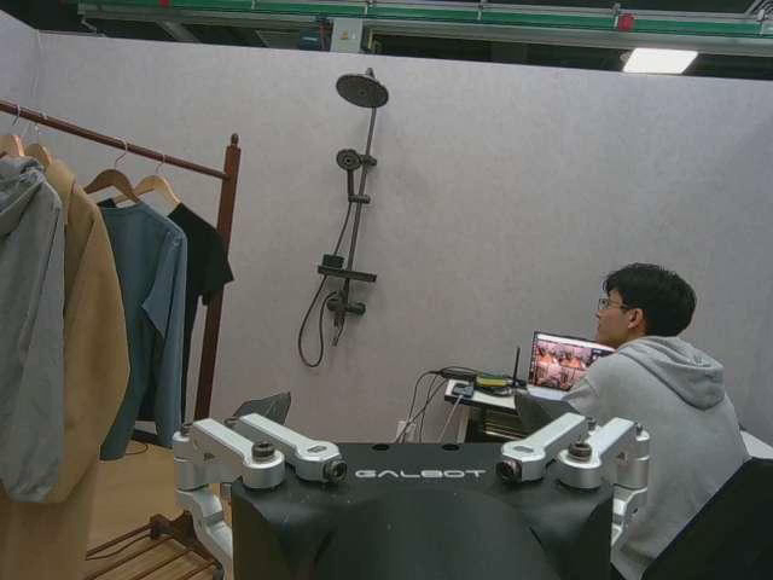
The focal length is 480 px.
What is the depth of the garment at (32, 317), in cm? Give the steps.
Physical size ≈ 72.5 cm
Endpoints: (32, 160), (32, 500)
Size in the image = 500 - 160 = 340 px
Depth = focal length × physical size / size in the image = 480 × 72.5 / 340 = 102.4 cm
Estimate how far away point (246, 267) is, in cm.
249.8
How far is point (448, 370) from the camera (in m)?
2.08
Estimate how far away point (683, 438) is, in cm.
108.0
